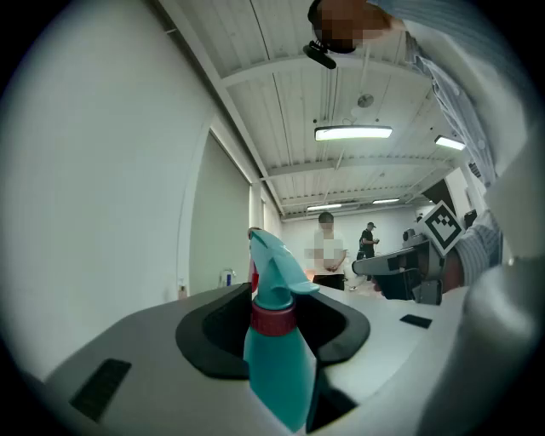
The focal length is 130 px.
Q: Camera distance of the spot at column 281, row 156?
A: 242.0 cm
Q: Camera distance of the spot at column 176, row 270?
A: 61.2 cm
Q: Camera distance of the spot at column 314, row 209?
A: 446.0 cm
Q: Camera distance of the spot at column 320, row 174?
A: 301.4 cm
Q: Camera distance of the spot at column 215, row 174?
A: 143.8 cm
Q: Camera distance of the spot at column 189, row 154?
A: 80.5 cm
